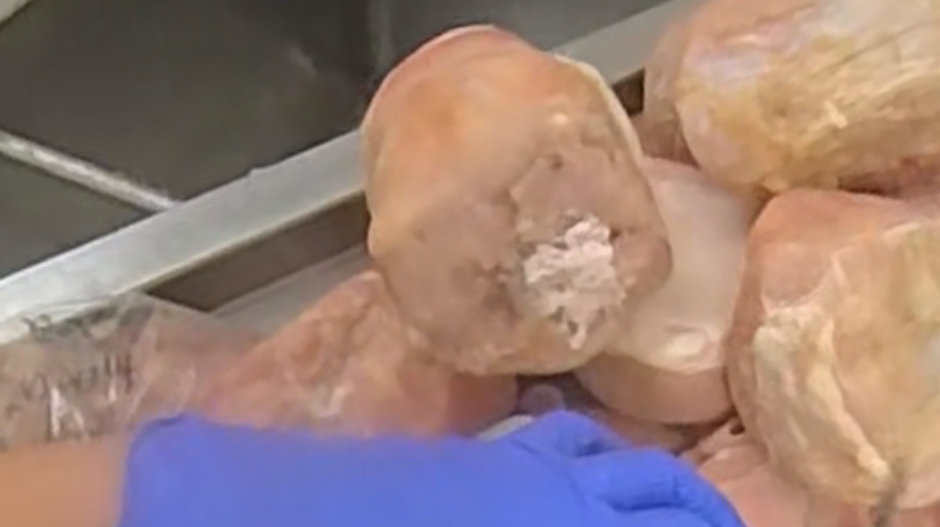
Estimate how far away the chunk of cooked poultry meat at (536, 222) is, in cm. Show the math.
Endpoints: (515, 34), (517, 378)
Real size ~ 14.4 cm
Size in the image = sqrt((517 - 515)**2 + (378 - 34)**2) = 344 px
Focal length ~ 1330 px
Distance = focal length * real size / size in the image = 1330 * 14.4 / 344 = 55.7 cm
